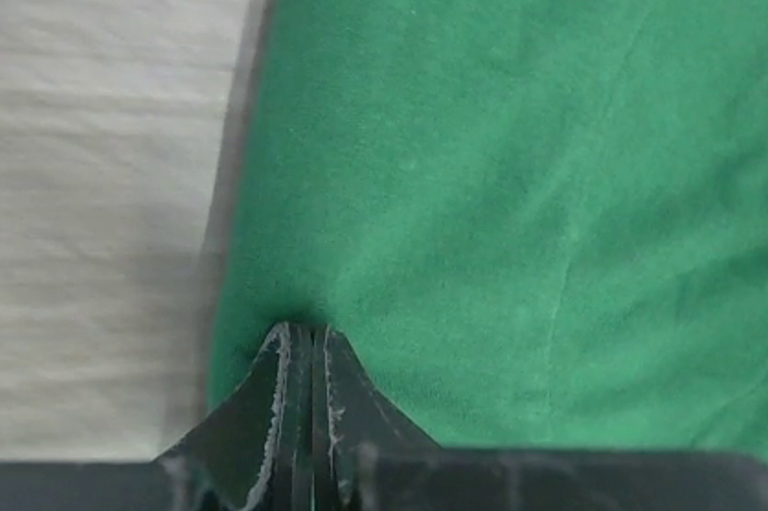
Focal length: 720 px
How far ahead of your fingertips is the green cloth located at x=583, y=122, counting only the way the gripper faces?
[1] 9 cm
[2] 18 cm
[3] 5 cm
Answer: 3
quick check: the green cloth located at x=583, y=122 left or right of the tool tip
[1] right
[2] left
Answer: 1
